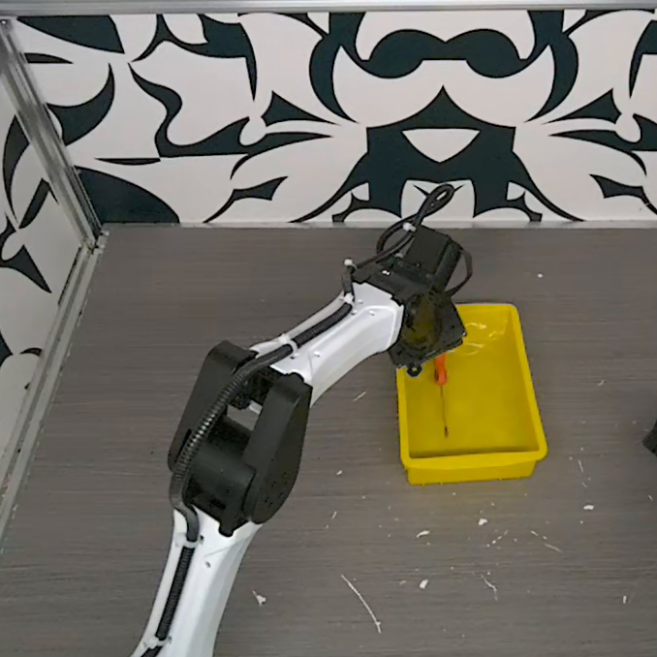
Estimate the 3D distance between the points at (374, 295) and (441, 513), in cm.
33.7
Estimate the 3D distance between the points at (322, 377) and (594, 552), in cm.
45.1
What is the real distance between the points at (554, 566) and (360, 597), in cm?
23.5
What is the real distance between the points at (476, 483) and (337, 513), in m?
0.181
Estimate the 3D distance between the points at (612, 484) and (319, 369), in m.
0.521
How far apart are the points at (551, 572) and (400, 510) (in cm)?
19.7
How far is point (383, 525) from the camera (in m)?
0.909
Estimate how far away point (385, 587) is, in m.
0.864
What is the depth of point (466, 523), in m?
0.911
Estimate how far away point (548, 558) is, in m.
0.886
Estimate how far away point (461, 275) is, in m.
0.861
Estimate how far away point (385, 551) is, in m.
0.886
